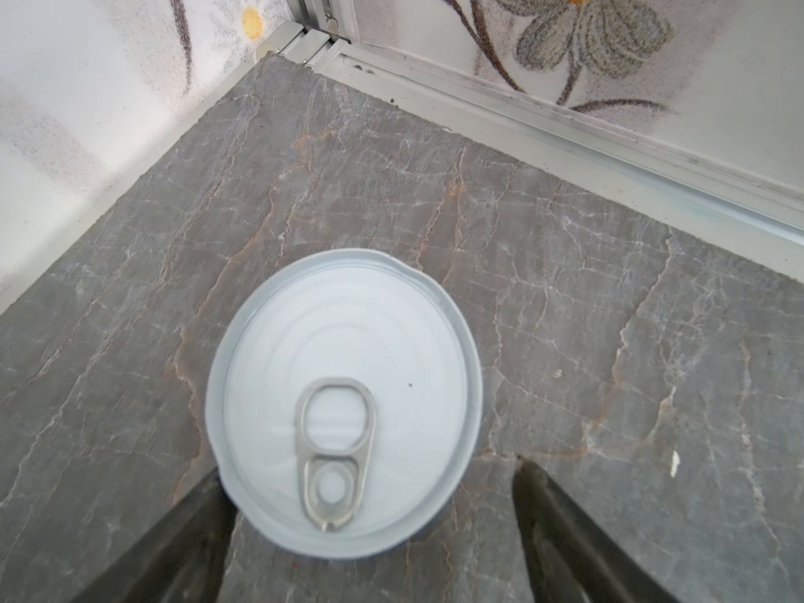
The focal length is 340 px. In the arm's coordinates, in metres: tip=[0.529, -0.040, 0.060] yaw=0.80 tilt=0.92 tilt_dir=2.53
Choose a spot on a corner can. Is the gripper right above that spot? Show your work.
Corner can: pixel (344, 397)
Spot straight below the gripper: (370, 484)
Gap right in the picture ≈ -0.005 m
Gap up in the picture ≈ 0.020 m
Picture right, in the arm's axes = (cos(yaw), sin(yaw)) = (cos(0.80), sin(0.80)) = (0.697, 0.717)
Picture up, in the arm's axes = (-sin(yaw), cos(yaw)) = (-0.717, 0.697)
Move = gap right × picture right + gap up × picture up = -0.005 × (0.697, 0.717) + 0.020 × (-0.717, 0.697) = (-0.018, 0.010) m
New position = tip + move = (0.529, -0.040) + (-0.018, 0.010) = (0.511, -0.030) m
Length of the move = √((-0.018)² + 0.010²) = 0.021 m
Lined up (within 0.02 m)? 0.021 ≥ 0.02, so no
